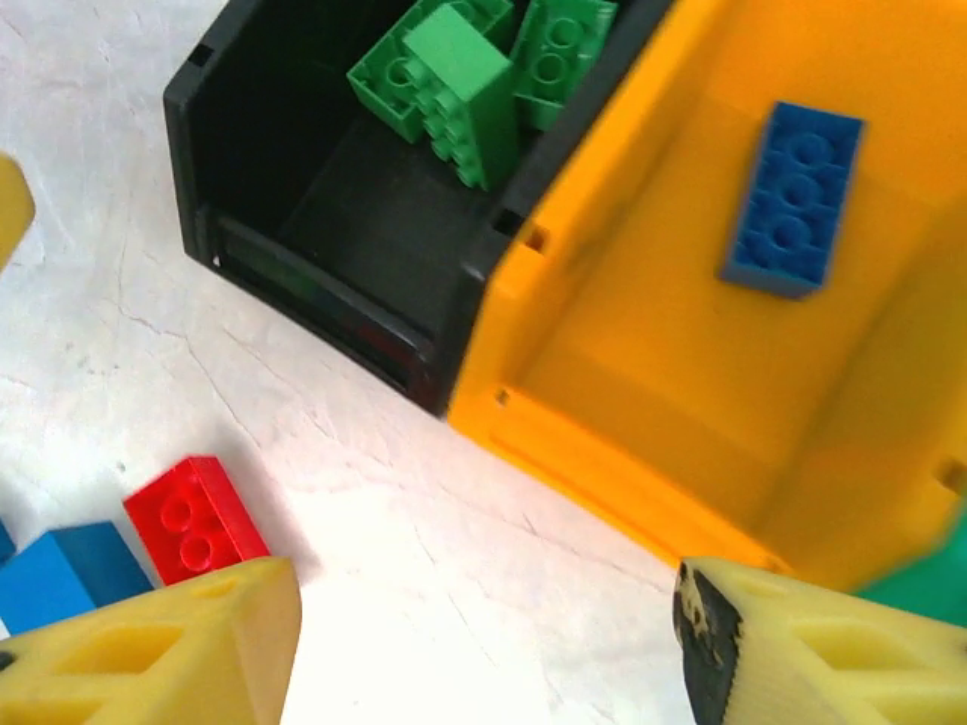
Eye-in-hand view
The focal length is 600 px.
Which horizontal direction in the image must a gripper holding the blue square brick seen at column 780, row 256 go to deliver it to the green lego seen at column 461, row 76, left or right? left
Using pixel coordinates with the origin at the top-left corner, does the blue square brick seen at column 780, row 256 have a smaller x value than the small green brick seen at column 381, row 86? no
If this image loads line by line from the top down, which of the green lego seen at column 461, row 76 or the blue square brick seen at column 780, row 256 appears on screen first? the green lego
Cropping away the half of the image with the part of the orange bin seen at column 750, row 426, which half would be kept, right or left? left
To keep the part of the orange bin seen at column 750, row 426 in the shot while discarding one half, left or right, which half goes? left
